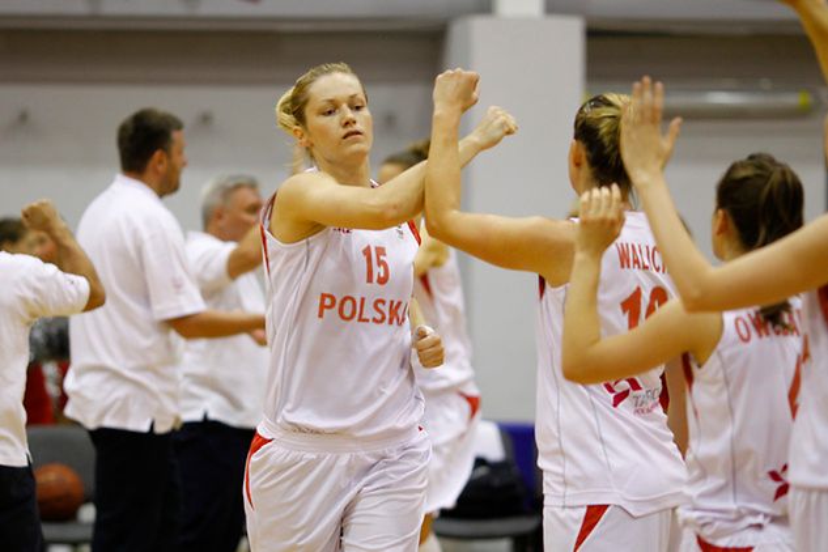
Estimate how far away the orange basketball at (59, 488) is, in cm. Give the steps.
Edge pixels: (58, 462), (58, 521)
Real size ≈ 31.7 cm
Size in pixels = 521 - 462 = 59 px
Focal length ≈ 2610 px
Depth = focal length · real size / size in pixels = 2610 · 31.7 / 59 = 1402.3 cm
